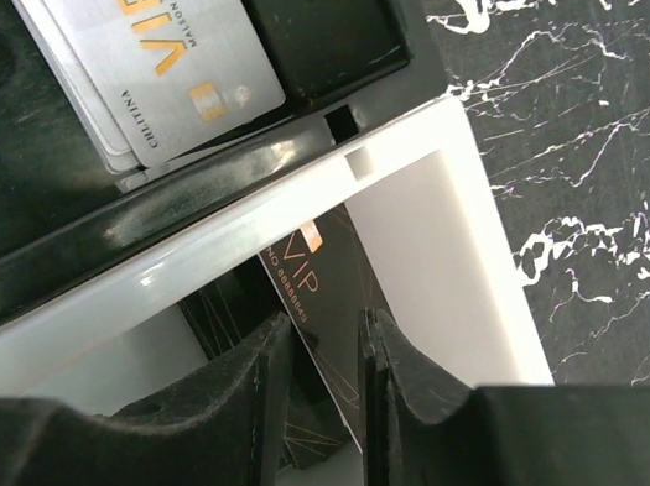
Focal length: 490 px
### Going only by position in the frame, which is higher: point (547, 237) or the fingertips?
Point (547, 237)

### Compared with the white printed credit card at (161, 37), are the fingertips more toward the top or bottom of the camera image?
Bottom

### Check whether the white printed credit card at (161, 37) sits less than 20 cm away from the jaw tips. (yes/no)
Yes

